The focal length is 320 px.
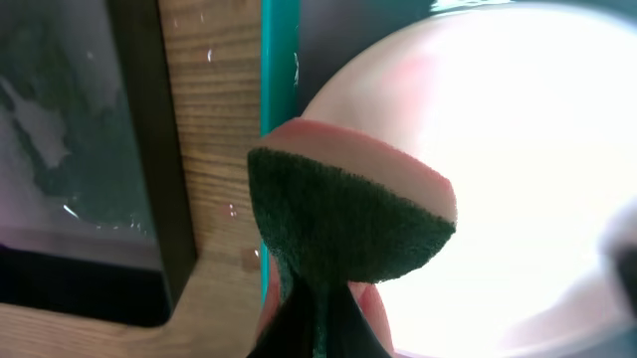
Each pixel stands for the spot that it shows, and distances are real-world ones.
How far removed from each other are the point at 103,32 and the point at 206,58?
57mm

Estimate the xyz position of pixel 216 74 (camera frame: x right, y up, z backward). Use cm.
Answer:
(-5.4, 5.5, -16.8)

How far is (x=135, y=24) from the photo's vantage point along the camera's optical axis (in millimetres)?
142

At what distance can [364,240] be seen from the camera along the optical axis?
79 millimetres

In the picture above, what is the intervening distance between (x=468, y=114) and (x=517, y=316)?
5.13 inches

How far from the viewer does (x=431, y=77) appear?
146 mm

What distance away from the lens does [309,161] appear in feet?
0.25

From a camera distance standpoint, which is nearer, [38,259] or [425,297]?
[425,297]

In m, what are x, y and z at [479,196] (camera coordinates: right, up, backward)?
(0.082, -0.008, -0.165)

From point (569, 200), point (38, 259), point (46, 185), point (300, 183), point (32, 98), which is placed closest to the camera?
point (300, 183)

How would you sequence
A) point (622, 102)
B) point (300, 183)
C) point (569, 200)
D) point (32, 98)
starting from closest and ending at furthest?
1. point (300, 183)
2. point (622, 102)
3. point (569, 200)
4. point (32, 98)

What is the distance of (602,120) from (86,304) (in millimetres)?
311

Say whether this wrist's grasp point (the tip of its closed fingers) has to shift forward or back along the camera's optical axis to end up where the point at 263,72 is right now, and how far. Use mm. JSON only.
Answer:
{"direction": "forward", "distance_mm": 58}

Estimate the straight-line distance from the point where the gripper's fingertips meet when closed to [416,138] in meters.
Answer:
0.10

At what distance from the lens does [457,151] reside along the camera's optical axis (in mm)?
158

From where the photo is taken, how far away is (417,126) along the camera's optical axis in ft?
0.51

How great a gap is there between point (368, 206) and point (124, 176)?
0.18 m

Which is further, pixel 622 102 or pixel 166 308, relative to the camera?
pixel 166 308

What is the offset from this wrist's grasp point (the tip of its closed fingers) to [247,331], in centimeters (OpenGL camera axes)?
(-5.6, -8.4, -15.5)

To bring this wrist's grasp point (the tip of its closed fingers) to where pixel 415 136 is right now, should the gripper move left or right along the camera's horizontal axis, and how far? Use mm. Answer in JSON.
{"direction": "right", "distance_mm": 47}

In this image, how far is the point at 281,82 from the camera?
15.7cm

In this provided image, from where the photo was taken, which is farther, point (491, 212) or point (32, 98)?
point (32, 98)

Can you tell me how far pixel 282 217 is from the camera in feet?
0.26

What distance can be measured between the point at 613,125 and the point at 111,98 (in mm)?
253

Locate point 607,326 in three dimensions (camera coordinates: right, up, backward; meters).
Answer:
(0.163, -0.083, -0.182)

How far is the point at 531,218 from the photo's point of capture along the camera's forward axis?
0.17 metres
